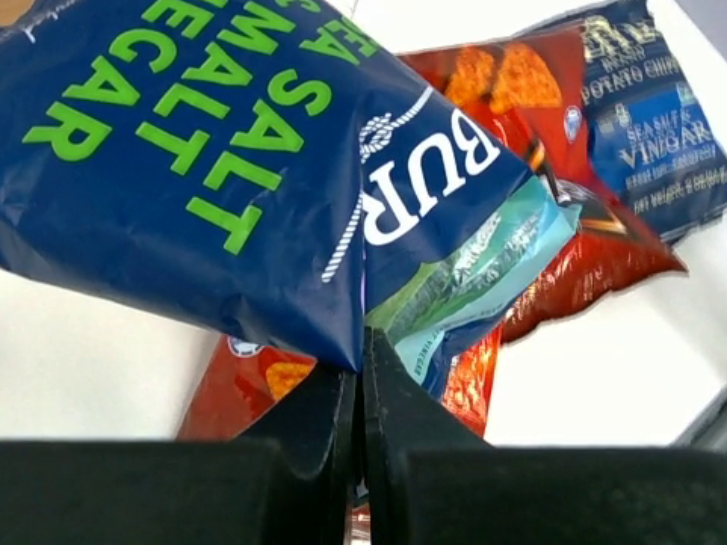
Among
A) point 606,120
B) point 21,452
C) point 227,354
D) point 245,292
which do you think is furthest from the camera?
point 606,120

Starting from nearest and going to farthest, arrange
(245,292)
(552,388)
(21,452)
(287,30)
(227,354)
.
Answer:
(21,452) < (245,292) < (287,30) < (227,354) < (552,388)

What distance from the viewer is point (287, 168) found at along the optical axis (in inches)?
4.58

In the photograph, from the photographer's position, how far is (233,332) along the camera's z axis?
111mm

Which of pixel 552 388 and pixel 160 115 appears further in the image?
pixel 552 388

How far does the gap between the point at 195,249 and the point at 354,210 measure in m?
0.03

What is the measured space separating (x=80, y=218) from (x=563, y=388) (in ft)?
1.15

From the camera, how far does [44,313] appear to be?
0.32 m

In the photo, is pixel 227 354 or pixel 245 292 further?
pixel 227 354

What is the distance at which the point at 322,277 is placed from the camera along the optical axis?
0.357ft

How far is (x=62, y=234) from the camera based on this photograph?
10.6 centimetres

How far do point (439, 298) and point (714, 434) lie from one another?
0.38 m

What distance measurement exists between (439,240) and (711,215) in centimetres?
43.0

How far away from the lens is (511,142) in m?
0.38

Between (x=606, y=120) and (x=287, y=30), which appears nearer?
(x=287, y=30)

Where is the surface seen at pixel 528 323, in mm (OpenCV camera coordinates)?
(106, 33, 379)

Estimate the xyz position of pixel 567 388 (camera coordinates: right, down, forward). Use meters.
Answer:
(0.137, 0.078, 0.394)

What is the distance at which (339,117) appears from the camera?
0.12m

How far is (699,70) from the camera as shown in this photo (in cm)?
56.4

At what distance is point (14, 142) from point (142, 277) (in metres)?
0.04

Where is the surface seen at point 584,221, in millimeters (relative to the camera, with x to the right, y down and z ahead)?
(141, -33, 374)

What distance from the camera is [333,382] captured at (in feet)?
0.34
